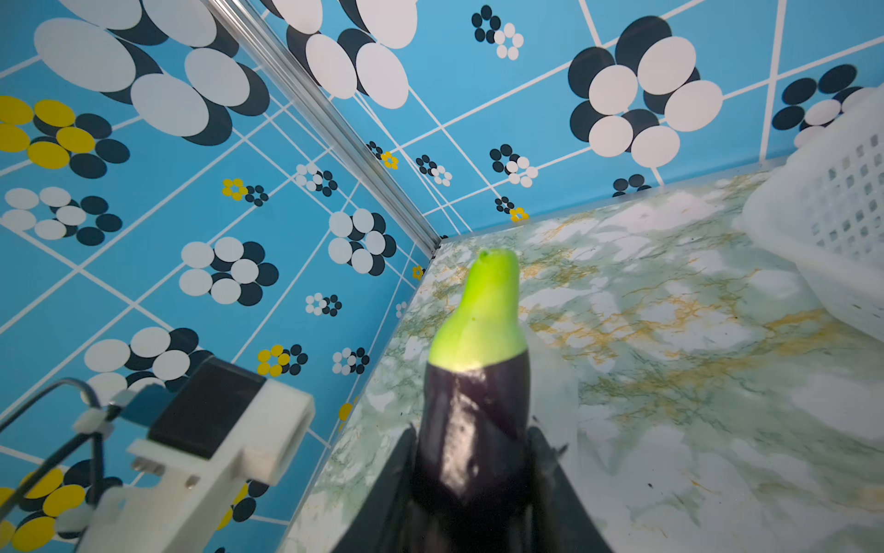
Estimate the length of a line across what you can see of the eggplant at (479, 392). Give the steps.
Physical span ≈ 2.7 cm
Edge pixels: (424, 392), (529, 392)
Span in pixels = 529 - 424 = 105 px
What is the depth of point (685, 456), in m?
0.234
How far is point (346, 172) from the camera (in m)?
0.603
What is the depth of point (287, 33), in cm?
49.2
